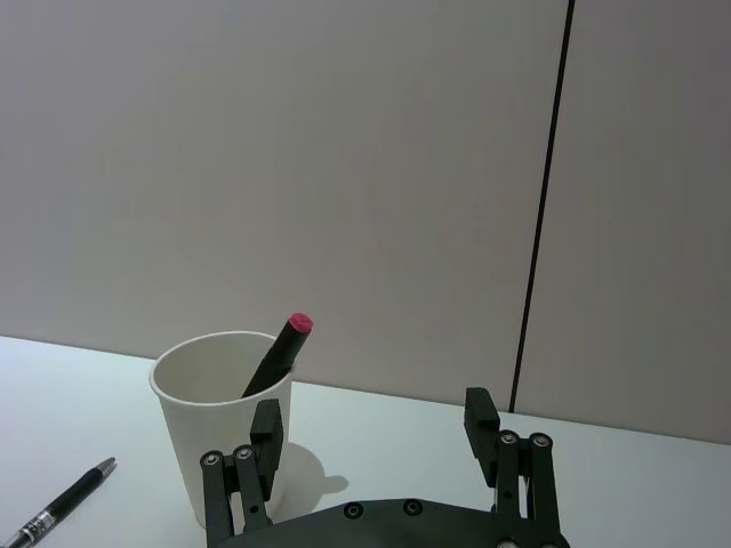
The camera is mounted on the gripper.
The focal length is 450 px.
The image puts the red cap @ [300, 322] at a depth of ten inches.
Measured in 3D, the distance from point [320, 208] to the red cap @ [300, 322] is six inches.
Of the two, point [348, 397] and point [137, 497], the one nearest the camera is point [137, 497].
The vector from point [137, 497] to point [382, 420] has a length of eight inches.
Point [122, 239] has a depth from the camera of eighteen inches.
